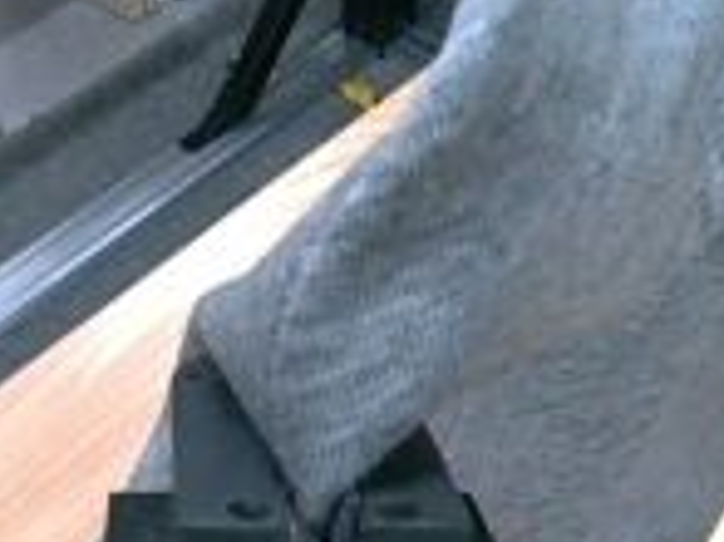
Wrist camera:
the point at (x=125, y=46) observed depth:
1670 millimetres
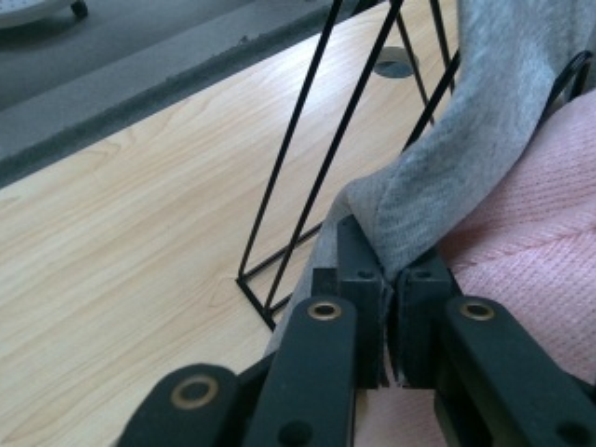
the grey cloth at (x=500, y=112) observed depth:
80 millimetres
